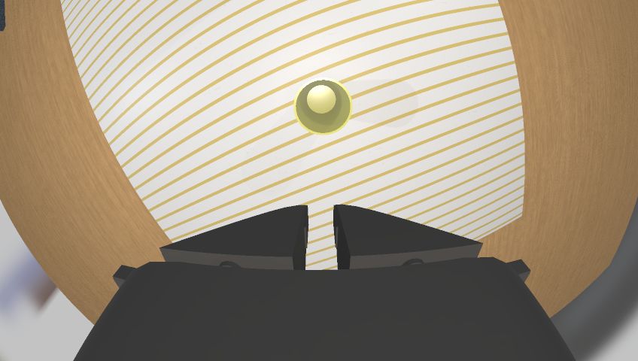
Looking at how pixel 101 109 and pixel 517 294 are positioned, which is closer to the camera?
pixel 517 294

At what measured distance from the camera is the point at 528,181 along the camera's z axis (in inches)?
46.79

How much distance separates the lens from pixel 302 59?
375 millimetres

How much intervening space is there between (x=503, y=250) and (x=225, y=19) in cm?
210.1

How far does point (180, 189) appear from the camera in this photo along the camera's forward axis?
18.70 inches

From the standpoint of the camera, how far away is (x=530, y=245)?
145.0 centimetres

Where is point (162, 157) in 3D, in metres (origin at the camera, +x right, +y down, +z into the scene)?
(-0.332, -0.049, 0.443)

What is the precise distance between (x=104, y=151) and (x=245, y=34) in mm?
1361

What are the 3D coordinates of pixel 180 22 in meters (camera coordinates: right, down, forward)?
(-0.254, -0.291, 0.330)

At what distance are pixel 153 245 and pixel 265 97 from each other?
1524mm

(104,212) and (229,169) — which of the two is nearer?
(229,169)

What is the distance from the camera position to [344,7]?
33.6 cm

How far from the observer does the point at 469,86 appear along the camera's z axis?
390 millimetres

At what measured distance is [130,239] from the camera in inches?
52.56

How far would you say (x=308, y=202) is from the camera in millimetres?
492

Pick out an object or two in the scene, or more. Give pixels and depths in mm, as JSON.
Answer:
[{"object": "cup", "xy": [323, 106], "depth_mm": 407}]

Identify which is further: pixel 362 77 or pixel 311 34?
pixel 362 77

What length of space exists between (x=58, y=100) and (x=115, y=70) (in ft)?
4.723
